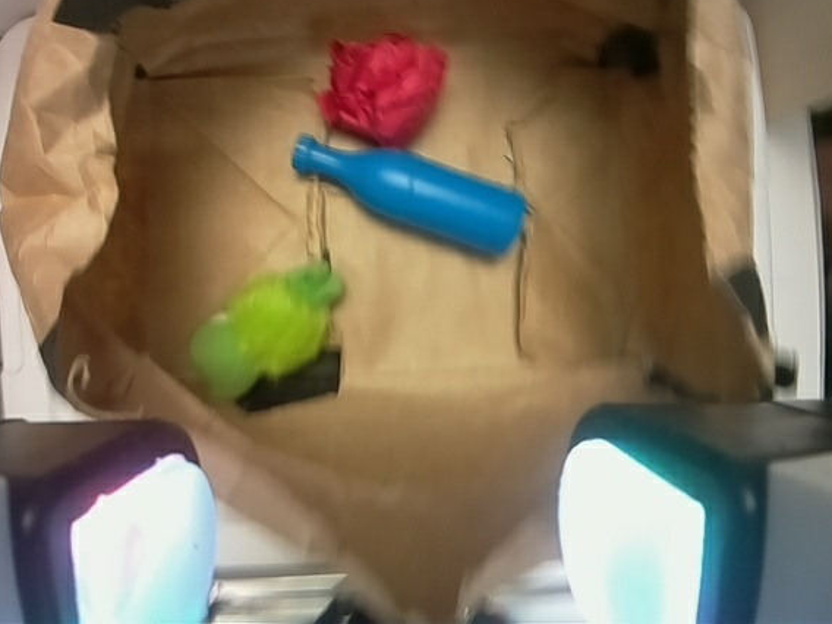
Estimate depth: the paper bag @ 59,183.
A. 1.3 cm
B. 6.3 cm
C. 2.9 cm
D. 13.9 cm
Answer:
D
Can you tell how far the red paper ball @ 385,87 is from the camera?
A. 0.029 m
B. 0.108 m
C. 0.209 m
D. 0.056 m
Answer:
C
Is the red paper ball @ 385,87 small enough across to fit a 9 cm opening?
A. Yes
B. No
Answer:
A
